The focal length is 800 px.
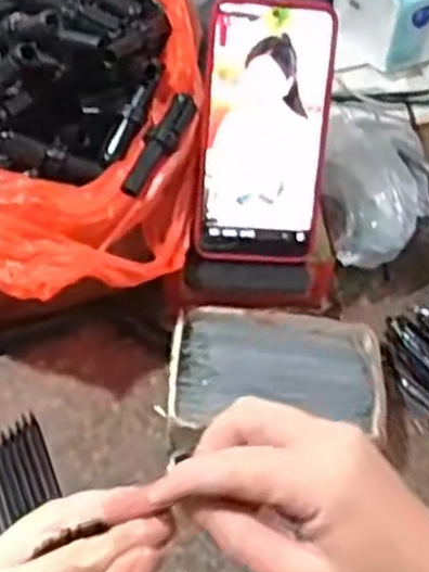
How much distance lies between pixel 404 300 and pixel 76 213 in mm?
257

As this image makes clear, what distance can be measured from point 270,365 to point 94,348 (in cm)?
11.8

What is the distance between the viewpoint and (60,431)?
49.8 cm

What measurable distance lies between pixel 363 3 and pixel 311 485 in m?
0.544

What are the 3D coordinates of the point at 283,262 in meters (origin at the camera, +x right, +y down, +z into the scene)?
(0.046, -0.017, 0.528)

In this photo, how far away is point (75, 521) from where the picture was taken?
327 mm

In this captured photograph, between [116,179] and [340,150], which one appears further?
[340,150]

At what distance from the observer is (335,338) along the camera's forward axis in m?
0.531

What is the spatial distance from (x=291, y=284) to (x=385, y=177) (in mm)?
105

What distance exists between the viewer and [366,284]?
60.1cm

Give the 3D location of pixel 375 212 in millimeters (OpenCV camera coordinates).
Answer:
(111, -51, 547)

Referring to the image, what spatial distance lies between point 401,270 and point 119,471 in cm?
26.6

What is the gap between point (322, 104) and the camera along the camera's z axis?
1.591ft

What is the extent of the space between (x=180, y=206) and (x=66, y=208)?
0.078 m

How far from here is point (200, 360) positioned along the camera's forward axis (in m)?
0.512

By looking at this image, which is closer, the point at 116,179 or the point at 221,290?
the point at 116,179

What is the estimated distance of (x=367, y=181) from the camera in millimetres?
557

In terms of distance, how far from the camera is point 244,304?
0.536m

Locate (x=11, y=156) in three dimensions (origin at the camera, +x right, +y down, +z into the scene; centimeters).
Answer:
(-11.9, -7.7, 47.1)

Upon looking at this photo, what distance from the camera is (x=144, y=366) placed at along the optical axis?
0.536 m
